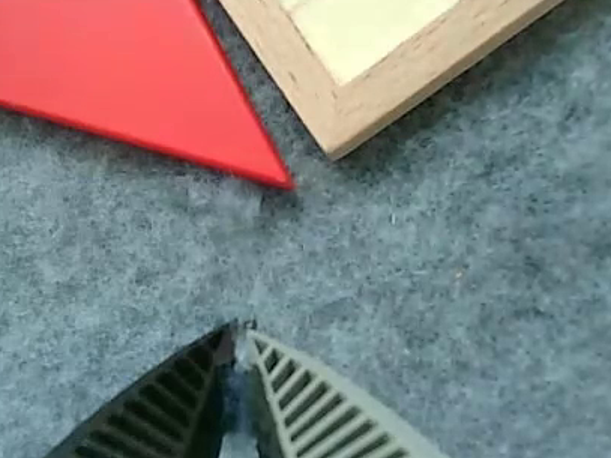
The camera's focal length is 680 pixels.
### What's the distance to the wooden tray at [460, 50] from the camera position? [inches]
5 in.

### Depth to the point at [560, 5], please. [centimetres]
13 cm.

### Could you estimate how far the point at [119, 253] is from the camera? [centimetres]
15 cm.

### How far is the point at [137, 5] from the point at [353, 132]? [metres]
0.05 m.

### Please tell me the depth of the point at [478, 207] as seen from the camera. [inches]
5 in.

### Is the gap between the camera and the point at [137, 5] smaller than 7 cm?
No.

